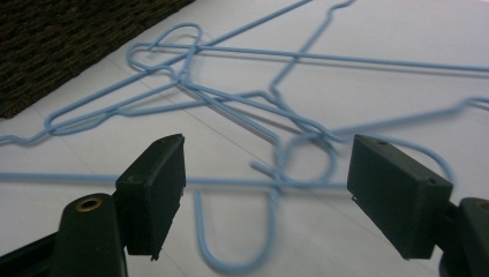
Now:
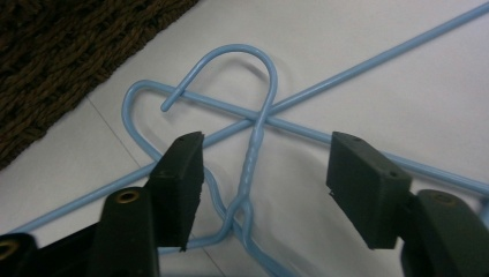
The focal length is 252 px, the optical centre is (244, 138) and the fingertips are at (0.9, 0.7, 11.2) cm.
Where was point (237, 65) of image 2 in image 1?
[187, 36]
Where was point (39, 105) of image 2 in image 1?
[82, 53]
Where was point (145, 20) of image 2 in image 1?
[139, 20]
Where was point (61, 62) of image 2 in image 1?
[97, 33]
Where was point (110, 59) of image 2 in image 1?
[120, 36]
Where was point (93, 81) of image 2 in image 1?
[110, 47]
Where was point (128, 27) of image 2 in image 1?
[131, 22]
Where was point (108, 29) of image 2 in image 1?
[122, 20]
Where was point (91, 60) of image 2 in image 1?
[111, 34]
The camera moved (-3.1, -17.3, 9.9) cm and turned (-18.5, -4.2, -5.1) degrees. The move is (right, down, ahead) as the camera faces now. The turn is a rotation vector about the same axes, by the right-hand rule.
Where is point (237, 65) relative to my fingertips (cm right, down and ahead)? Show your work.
In image 1: (187, 36)
Lens distortion: small
Corrected for the turn = (187, 36) rotated by (18.5, 4.2, 5.1) degrees = (211, -80)
Shift in y = -80 − 65 = -145 px
Pixels from centre = -80 − 138 = -218 px
Depth = (focal length × move down − pixels from centre × move ahead) / shift = (252 × (-17.3) − (-218) × 9.9) / (-145) = (-4359.6 − (-2158.2)) / (-145) = -2201.4 / (-145) = 15.2 cm
Right of the camera = (x − centre x) × depth / focal length = (237 − 244) × 15.2 / 252 = -0.4 cm
Down from the camera = (y − centre y) × depth / focal length = (65 − 138) × 15.2 / 252 = -4.4 cm
Offset = (right, down, depth) − fingertips = (-0.4, -4.4, 15.2) − (0.9, 0.7, 11.2) = (-1.3, -5.1, 4.0) cm
If I closed now, would that point be between the fingertips? no
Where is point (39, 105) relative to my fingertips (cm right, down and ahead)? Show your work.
In image 1: (82, 53)
Lens distortion: small
Corrected for the turn = (82, 53) rotated by (18.5, 4.2, 5.1) degrees = (92, -62)
Shift in y = -62 − 105 = -167 px
Pixels from centre = -62 − 138 = -200 px
Depth = (focal length × move down − pixels from centre × move ahead) / shift = (252 × (-17.3) − (-200) × 9.9) / (-167) = (-4359.6 − (-1980)) / (-167) = -2379.6 / (-167) = 14.2 cm
Right of the camera = (x − centre x) × depth / focal length = (39 − 244) × 14.2 / 252 = -11.6 cm
Down from the camera = (y − centre y) × depth / focal length = (105 − 138) × 14.2 / 252 = -1.9 cm
Offset = (right, down, depth) − fingertips = (-11.6, -1.9, 14.2) − (0.9, 0.7, 11.2) = (-12.5, -2.6, 3.0) cm
If I closed now, would that point be between the fingertips? no
